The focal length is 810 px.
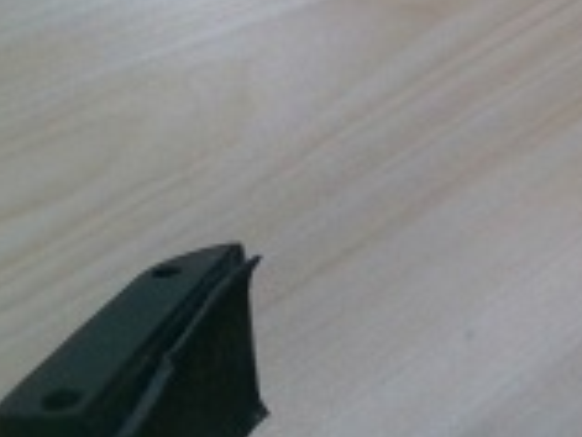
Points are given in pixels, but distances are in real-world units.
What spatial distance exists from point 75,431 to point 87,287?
11.2 centimetres

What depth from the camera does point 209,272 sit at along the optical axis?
9.0cm

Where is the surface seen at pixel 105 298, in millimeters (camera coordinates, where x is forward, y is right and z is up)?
(175, -36, -16)

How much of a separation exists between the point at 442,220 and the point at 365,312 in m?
0.029

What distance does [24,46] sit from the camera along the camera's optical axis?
22.1cm

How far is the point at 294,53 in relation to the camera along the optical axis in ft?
0.693

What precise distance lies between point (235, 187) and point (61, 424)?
0.122 metres

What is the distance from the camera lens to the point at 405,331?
0.531 feet

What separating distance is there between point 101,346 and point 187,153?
0.119 m

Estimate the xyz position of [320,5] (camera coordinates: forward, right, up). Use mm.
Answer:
(221, 9, 57)

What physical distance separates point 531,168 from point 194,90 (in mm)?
84

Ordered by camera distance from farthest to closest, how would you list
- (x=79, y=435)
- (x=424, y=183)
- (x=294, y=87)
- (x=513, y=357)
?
(x=294, y=87)
(x=424, y=183)
(x=513, y=357)
(x=79, y=435)

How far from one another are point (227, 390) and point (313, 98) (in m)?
0.121

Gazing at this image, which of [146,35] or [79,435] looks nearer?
[79,435]

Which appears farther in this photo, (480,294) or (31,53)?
(31,53)

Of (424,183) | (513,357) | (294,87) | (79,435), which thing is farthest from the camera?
(294,87)

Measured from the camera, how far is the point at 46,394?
7.2 centimetres

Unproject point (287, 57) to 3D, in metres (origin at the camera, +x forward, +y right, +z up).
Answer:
(0.211, 0.000, 0.041)

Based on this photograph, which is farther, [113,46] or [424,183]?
[113,46]

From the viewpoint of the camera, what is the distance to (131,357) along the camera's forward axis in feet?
0.249

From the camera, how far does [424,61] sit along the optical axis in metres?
0.206

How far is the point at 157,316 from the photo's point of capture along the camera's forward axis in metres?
0.082

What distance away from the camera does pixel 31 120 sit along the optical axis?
205mm
